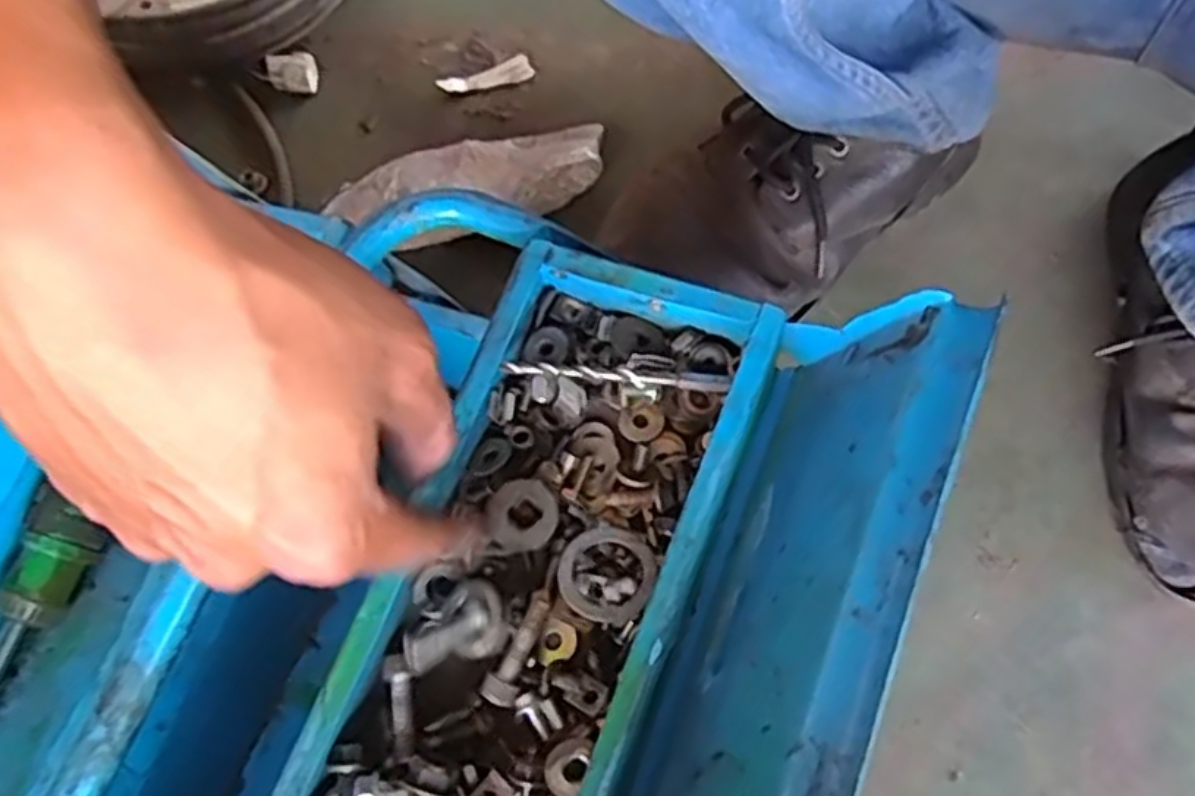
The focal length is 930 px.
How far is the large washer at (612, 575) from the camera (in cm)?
33.2
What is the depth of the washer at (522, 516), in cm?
33.4
